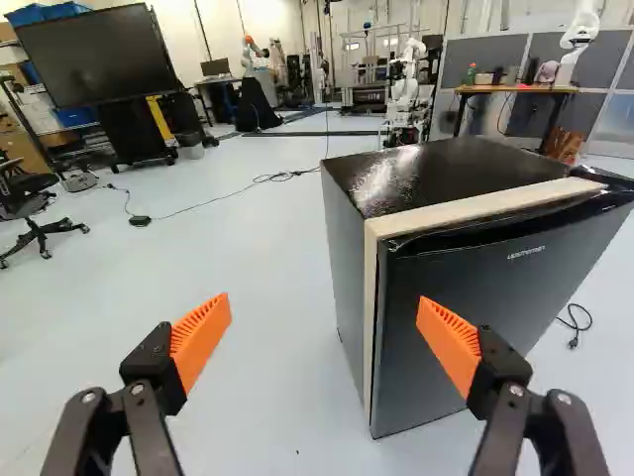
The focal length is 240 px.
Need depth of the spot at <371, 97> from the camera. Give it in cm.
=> The camera is 545.4 cm from the spot at <371, 97>.
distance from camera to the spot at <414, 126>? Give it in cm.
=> The camera is 273.3 cm from the spot at <414, 126>.
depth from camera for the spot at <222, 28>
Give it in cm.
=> I'd estimate 554.7 cm.
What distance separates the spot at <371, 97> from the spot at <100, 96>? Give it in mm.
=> roughly 4940 mm
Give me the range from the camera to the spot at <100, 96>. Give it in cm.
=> It's about 294.6 cm away.
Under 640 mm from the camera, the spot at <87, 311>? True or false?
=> false
